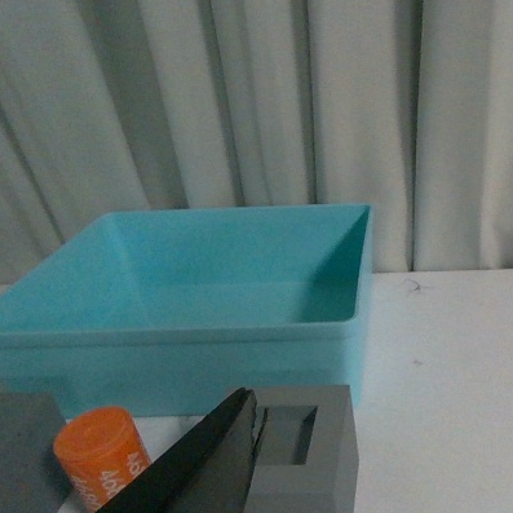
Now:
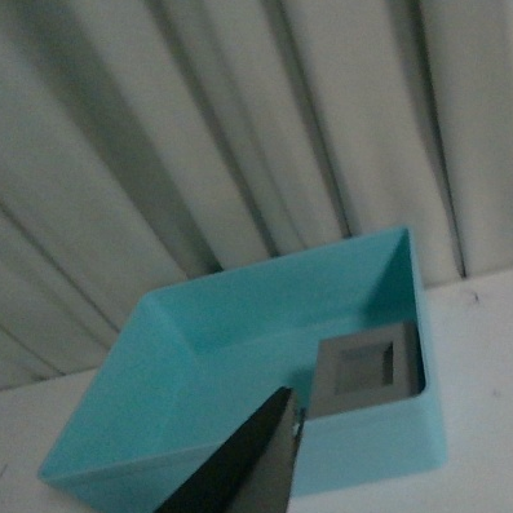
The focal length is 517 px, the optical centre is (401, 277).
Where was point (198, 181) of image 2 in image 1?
[187, 114]
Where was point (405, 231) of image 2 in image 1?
[366, 209]
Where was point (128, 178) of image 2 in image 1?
[121, 98]
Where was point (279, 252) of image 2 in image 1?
[245, 204]
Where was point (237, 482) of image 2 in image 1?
on the gripper
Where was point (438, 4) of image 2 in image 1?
[438, 8]
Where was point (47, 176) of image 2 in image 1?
[44, 72]
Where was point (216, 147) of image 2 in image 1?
[212, 87]
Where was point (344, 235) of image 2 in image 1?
[310, 202]
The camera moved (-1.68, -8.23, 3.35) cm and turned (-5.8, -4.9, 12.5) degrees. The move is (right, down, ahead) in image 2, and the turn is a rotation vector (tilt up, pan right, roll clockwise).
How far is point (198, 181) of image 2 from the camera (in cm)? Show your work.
In image 1: (187, 114)
Lens distortion: small
Corrected for the turn = (187, 114) rotated by (5.8, 4.9, -12.5) degrees = (195, 108)
Parallax in y = 108 - 181 = -73 px
Pixels from centre = 108 - 277 = -169 px
Depth = (focal length * move down - pixels from centre * move ahead) / parallax = (517 * (-8.23) - (-169) * 3.35) / (-73) = (-4254.91 - (-566.15)) / (-73) = -3688.76 / (-73) = 50.5 cm
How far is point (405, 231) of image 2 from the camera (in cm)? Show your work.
In image 1: (366, 209)
Lens distortion: small
Corrected for the turn = (366, 209) rotated by (5.8, 4.9, -12.5) degrees = (390, 160)
Parallax in y = 160 - 231 = -71 px
Pixels from centre = 160 - 277 = -117 px
Depth = (focal length * move down - pixels from centre * move ahead) / parallax = (517 * (-8.23) - (-117) * 3.35) / (-71) = (-4254.91 - (-391.95)) / (-71) = -3862.96 / (-71) = 54.4 cm
